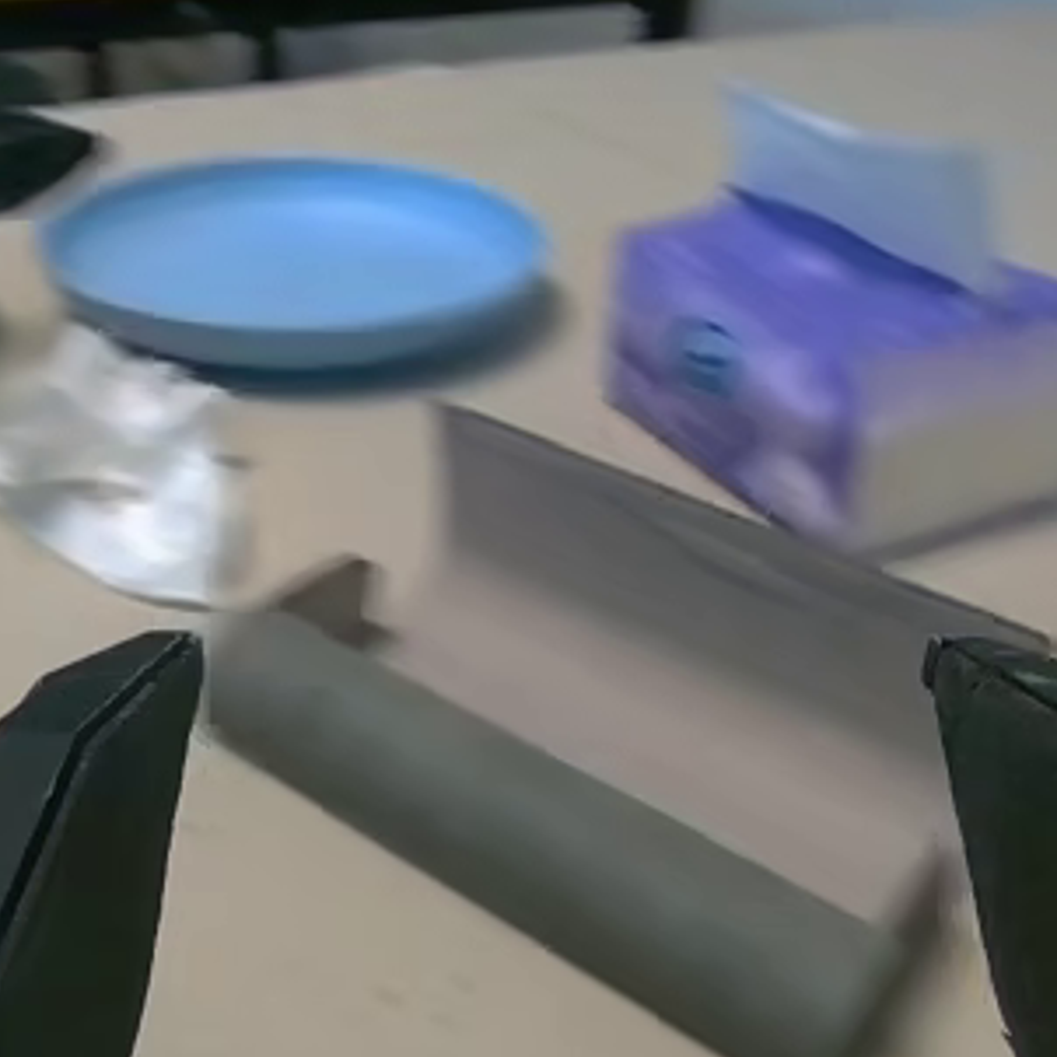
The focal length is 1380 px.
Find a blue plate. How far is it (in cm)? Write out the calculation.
Position in the image: (229, 260)
Endpoints: (50, 264), (540, 264)
Size in the image = 540 - 50 = 490 px
Actual size ~ 17.9 cm
Distance from the camera = focal length * actual size / size in the image = 1380 * 17.9 / 490 = 50.4 cm
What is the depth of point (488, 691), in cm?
31.0
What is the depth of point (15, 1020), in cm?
8.1
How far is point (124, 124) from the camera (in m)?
0.723
